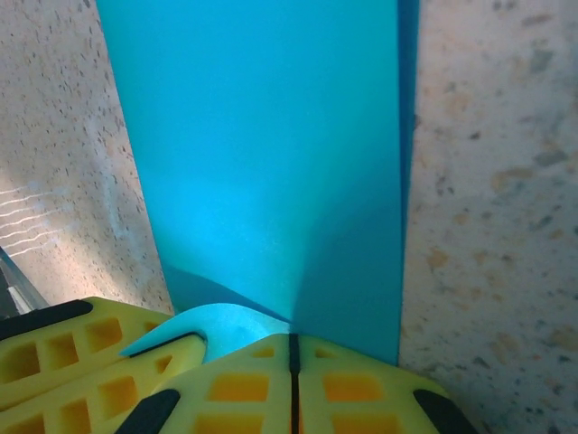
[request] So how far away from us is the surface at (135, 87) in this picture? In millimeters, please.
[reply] 103
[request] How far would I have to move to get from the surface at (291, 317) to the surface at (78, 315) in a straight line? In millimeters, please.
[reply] 74
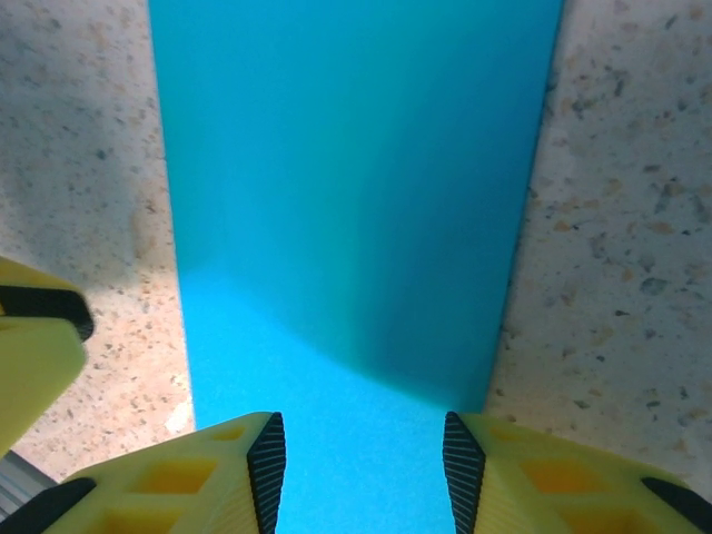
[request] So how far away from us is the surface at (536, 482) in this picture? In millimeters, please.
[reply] 69
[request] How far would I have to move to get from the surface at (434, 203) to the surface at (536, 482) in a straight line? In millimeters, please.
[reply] 52
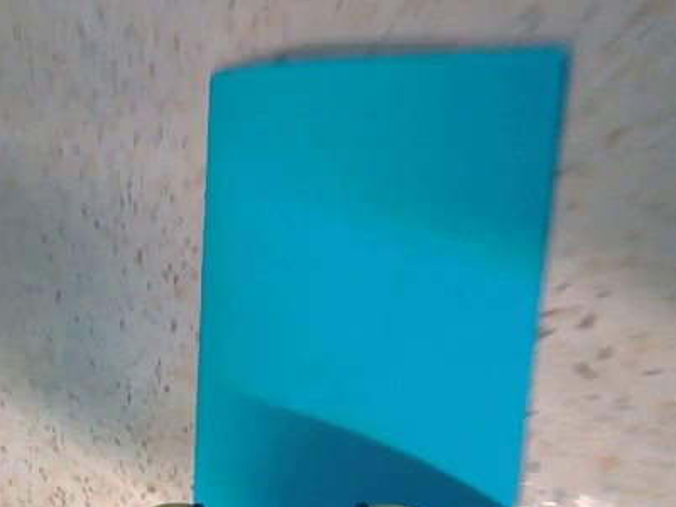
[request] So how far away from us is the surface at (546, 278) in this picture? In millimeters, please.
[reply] 144
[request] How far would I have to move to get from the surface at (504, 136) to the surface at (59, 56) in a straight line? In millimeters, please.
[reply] 157
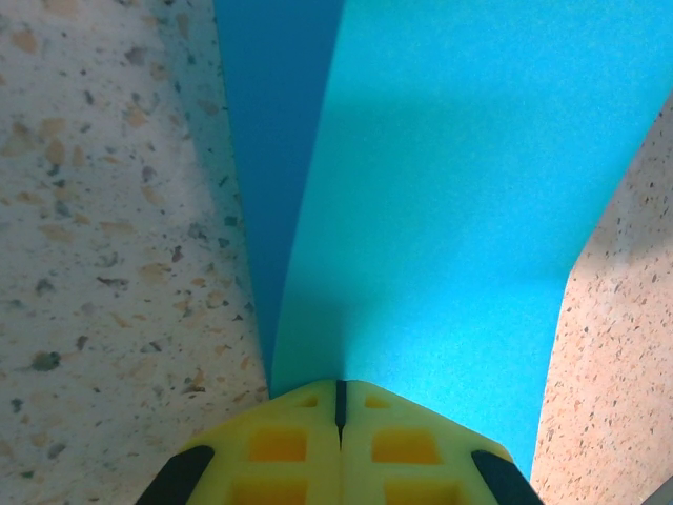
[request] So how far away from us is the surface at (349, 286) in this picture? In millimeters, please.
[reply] 87
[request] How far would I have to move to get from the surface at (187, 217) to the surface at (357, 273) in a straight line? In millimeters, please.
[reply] 36
